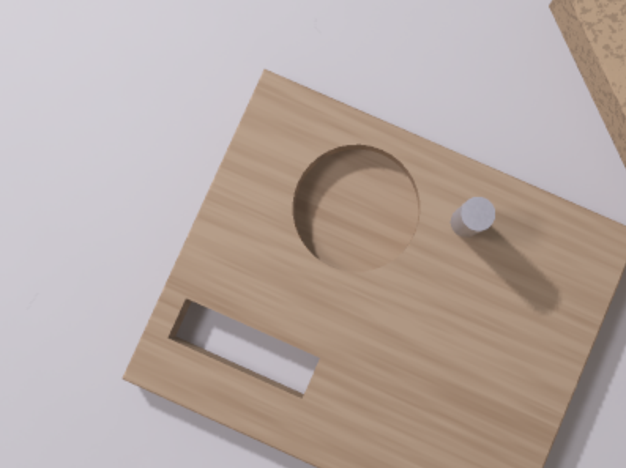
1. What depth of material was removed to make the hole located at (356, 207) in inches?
0.4
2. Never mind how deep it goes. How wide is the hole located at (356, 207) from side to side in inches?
1.3
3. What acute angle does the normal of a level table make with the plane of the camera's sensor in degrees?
86
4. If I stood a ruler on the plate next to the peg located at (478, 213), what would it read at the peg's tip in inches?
1.2
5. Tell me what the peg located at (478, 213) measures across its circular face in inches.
0.3
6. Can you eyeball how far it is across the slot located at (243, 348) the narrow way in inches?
0.4
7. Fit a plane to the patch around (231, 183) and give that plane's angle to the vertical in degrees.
90
